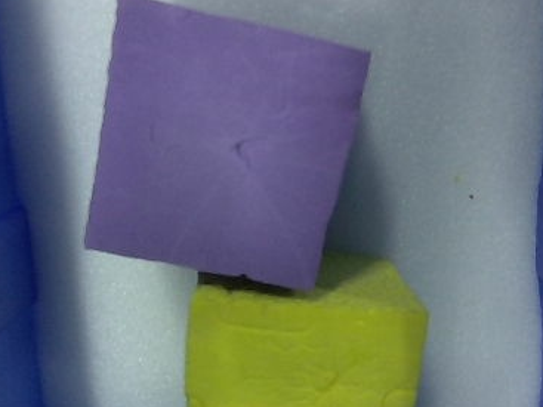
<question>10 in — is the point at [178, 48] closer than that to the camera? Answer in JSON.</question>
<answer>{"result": true}</answer>
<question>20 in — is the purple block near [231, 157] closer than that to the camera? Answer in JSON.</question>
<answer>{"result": true}</answer>
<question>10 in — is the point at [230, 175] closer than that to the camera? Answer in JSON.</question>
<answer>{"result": true}</answer>
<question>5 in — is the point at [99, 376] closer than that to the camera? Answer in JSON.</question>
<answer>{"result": false}</answer>
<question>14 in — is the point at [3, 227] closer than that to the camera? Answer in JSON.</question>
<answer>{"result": true}</answer>
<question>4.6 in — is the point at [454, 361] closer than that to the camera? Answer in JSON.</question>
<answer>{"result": false}</answer>
